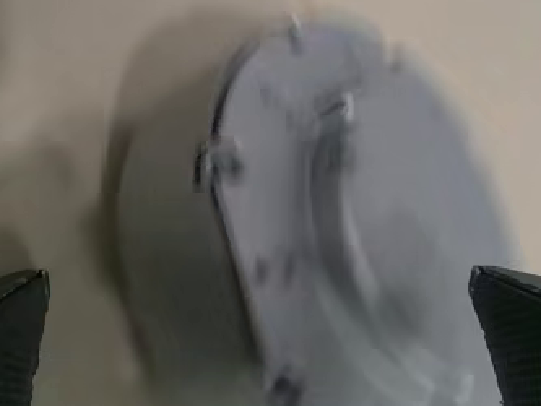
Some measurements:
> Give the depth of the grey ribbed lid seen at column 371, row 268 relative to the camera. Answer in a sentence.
The distance from the camera to the grey ribbed lid seen at column 371, row 268 is 114 millimetres.
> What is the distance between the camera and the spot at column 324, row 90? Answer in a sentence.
The distance between the lens and the spot at column 324, row 90 is 125 millimetres.
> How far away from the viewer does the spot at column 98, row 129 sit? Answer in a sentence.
The z-distance from the camera to the spot at column 98, row 129 is 129 millimetres.
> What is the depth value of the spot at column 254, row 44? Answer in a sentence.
The z-distance from the camera to the spot at column 254, row 44 is 120 millimetres.
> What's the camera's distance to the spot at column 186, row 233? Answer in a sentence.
The camera sees the spot at column 186, row 233 at a depth of 111 millimetres.
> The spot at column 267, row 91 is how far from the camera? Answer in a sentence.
The camera's distance to the spot at column 267, row 91 comes out to 113 millimetres.
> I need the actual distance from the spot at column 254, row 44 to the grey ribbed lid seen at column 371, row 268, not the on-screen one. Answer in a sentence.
The actual distance between the spot at column 254, row 44 and the grey ribbed lid seen at column 371, row 268 is close to 46 millimetres.
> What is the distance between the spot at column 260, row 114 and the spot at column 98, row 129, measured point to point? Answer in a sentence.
The distance from the spot at column 260, row 114 to the spot at column 98, row 129 is 39 millimetres.
